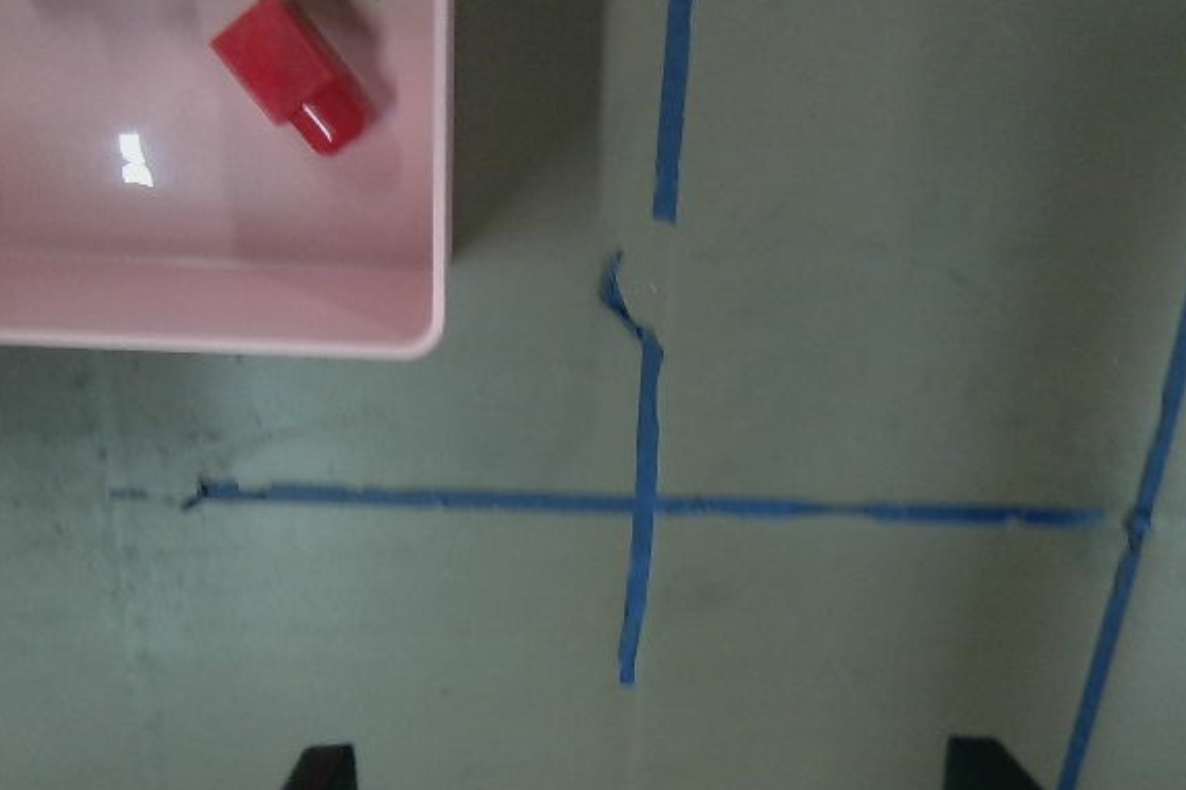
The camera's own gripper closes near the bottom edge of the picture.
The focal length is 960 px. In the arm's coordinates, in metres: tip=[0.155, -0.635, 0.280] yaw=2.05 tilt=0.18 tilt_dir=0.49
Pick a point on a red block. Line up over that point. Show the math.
Red block: at (291, 71)
Spot straight below the gripper: (601, 375)
Gap right in the picture ≈ -0.116 m
Gap up in the picture ≈ 0.128 m
Picture right, in the arm's axes = (cos(yaw), sin(yaw)) = (cos(2.05), sin(2.05)) = (-0.461, 0.887)
Picture up, in the arm's axes = (-sin(yaw), cos(yaw)) = (-0.887, -0.461)
Move = gap right × picture right + gap up × picture up = -0.116 × (-0.461, 0.887) + 0.128 × (-0.887, -0.461) = (-0.060, -0.162) m
New position = tip + move = (0.155, -0.635) + (-0.060, -0.162) = (0.095, -0.797) m
Length of the move = √((-0.060)² + (-0.162)²) = 0.173 m
Lined up to begin with (within 0.02 m)? 0.173 ≥ 0.02, so no
